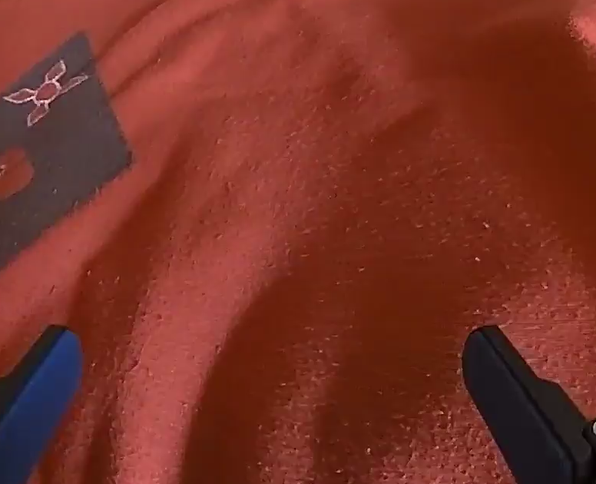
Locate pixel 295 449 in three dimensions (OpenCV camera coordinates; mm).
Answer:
(0, 65, 139)

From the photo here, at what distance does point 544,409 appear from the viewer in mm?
76

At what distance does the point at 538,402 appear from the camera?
0.08 metres

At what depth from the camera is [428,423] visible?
0.437ft

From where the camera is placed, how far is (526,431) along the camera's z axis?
0.259 ft

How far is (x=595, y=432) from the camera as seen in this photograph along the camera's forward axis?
6.8cm

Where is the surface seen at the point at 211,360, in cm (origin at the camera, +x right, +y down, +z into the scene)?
(-3.0, 4.3, 16.3)

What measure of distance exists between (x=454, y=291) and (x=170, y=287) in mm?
99

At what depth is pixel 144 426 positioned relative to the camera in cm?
14.9

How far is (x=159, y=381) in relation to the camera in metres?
0.16

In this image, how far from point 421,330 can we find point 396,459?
0.138ft

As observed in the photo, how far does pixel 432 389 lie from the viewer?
138mm

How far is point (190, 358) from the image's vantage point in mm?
162

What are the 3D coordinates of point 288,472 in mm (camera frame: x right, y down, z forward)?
(-2, 72, 135)
